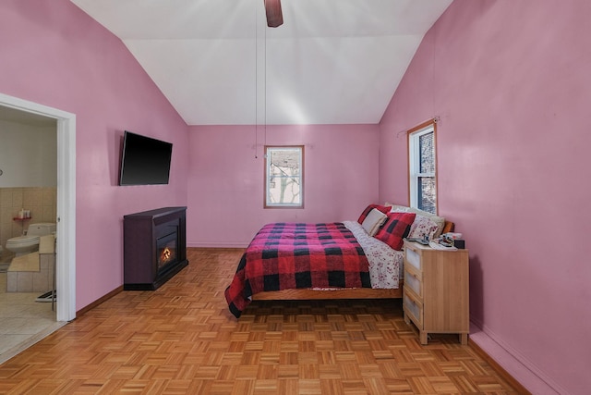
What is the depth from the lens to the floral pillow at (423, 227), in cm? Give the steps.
Edge pixels: (411, 227), (438, 227)
True span parallel to the image plane ≈ 26.5 cm
Span in pixels = 438 - 411 = 27 px
Focal length ≈ 290 px
Distance = focal length * true span / span in pixels = 290 * 26.5 / 27 = 284.6 cm
